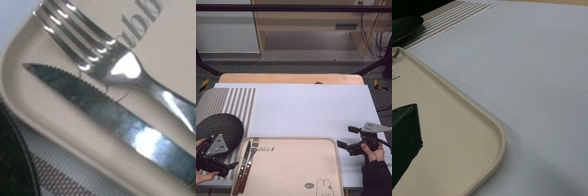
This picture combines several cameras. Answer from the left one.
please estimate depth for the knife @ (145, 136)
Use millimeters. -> 175
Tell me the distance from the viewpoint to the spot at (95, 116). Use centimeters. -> 18.1
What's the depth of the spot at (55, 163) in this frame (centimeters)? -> 17.8
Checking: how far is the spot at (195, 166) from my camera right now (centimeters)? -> 16.5
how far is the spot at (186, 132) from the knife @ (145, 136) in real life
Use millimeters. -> 20
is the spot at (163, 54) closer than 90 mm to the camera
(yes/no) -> no
